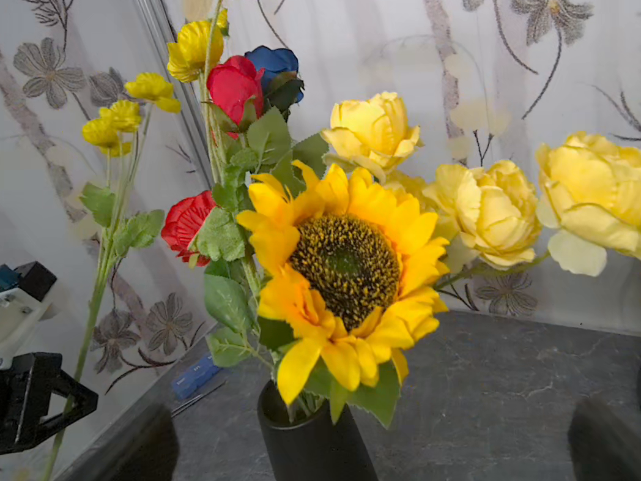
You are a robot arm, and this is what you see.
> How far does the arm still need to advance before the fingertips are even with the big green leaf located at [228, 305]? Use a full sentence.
Along the tool axis, the big green leaf located at [228, 305] sits beyond the tool tip by 24.7 centimeters.
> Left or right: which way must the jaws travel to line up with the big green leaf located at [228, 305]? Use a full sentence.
The lateral correction needed for the big green leaf located at [228, 305] is to the left.
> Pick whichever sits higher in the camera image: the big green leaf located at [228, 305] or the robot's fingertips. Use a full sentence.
In the camera image, the big green leaf located at [228, 305] appears higher than the robot's fingertips.
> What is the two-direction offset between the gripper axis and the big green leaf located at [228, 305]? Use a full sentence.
In the gripper frame, pointing the fingers straight at the big green leaf located at [228, 305] calls for a shift of 13.3 centimeters left and 17.8 centimeters down.
